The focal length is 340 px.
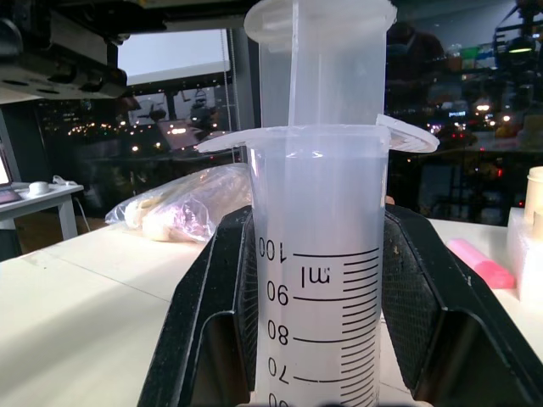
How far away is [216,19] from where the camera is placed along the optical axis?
0.102m

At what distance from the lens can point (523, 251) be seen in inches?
13.12

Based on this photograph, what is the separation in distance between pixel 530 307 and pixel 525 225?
0.295ft

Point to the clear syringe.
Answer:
[319, 253]

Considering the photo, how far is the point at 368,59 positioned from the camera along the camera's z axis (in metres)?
0.080

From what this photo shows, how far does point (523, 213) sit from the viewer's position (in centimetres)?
38.6

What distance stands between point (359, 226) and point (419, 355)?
0.090ft

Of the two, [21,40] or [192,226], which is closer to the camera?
[21,40]

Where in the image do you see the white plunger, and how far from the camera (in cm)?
[316, 50], 7.7 cm

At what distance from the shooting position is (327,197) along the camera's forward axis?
72 mm

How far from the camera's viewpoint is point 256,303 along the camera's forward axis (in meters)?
0.081

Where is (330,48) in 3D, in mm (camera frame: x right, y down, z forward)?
(15, -36, 78)

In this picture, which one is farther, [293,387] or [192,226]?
[192,226]

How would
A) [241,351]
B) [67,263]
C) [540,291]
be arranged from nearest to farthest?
[241,351], [540,291], [67,263]

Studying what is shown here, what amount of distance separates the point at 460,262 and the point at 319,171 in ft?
0.108

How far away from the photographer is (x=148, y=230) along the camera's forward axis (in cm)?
62.0

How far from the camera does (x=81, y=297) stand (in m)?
0.444

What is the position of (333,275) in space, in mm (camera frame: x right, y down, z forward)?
(15, 16, 74)

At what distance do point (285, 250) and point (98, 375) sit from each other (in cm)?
30.3
